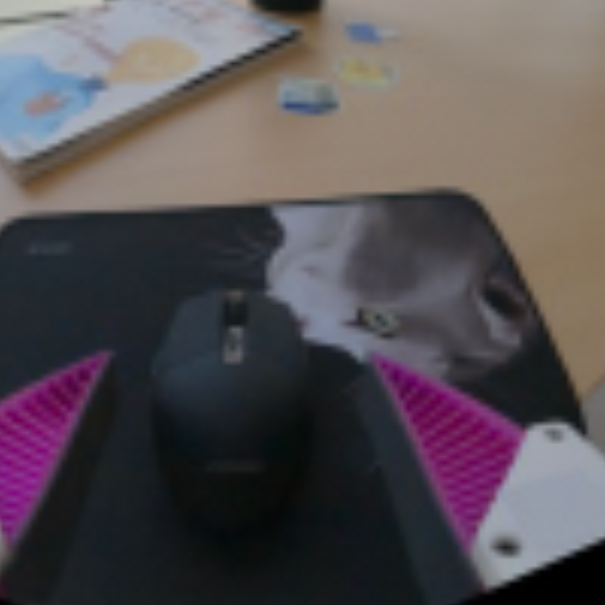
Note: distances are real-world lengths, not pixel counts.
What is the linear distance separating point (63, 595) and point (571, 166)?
16.38 inches

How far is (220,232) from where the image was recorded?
29.3 cm

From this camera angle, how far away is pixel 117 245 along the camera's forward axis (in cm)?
27.9

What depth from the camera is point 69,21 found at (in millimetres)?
425

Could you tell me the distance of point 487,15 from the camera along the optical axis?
53.0cm

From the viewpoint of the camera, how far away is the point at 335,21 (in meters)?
0.48

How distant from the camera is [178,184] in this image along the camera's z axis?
0.32m

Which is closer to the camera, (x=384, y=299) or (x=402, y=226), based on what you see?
(x=384, y=299)

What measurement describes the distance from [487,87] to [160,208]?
307 millimetres

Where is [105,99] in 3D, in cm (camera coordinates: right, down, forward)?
(-14.3, -14.4, 34.6)

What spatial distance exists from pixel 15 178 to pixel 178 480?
0.767ft

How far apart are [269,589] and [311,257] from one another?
0.573 feet

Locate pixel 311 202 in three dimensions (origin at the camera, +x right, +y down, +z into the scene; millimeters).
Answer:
(6, -59, 314)

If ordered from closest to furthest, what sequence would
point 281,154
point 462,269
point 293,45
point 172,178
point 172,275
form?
point 172,275
point 462,269
point 172,178
point 281,154
point 293,45

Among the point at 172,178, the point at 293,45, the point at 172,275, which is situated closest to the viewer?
the point at 172,275

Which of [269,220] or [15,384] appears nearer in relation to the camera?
[15,384]

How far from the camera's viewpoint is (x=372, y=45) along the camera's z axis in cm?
45.1

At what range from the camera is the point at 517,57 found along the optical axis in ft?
1.54

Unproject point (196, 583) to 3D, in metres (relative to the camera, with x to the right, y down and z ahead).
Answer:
(-0.036, 0.115, 0.184)

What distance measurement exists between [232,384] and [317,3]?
17.42 inches

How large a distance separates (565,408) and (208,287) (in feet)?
0.64

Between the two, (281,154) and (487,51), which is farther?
(487,51)

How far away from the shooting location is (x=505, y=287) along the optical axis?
286 millimetres
